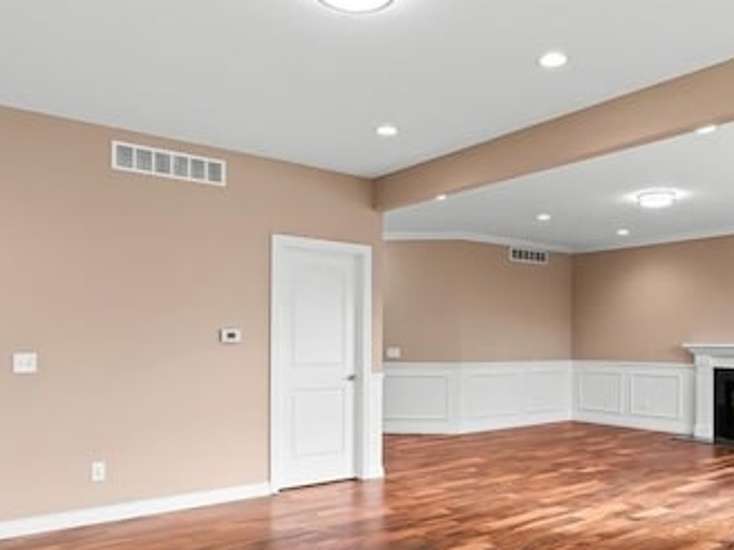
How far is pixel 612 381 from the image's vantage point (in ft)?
30.1

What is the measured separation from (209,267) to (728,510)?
14.3 ft

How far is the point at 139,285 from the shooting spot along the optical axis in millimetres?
4912

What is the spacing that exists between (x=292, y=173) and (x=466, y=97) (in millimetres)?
2057

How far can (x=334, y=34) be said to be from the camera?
3.30 m

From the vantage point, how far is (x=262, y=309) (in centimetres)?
542

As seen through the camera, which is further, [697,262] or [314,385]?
[697,262]

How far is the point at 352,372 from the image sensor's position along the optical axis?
590cm

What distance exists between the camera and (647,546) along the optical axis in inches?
143

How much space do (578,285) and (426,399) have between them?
129 inches

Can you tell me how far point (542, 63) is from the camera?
3498mm

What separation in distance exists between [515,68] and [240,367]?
312cm

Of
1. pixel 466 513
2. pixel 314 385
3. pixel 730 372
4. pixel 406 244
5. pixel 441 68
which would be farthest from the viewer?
pixel 406 244

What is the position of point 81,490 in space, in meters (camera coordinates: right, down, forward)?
(-1.93, 1.50, 4.55)

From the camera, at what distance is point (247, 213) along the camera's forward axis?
17.7 feet

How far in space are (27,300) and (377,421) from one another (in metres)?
2.94

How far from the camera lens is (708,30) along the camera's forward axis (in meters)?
3.02

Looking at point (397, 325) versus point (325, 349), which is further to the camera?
point (397, 325)

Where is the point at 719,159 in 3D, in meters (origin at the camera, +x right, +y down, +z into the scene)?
(2.87, -0.93, 5.00)

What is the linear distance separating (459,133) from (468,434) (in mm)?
4968

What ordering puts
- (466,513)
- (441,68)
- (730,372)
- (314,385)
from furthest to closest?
1. (730,372)
2. (314,385)
3. (466,513)
4. (441,68)

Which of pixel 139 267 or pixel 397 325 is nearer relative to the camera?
pixel 139 267

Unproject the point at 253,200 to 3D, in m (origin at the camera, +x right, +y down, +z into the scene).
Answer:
(-0.88, -0.58, 5.44)
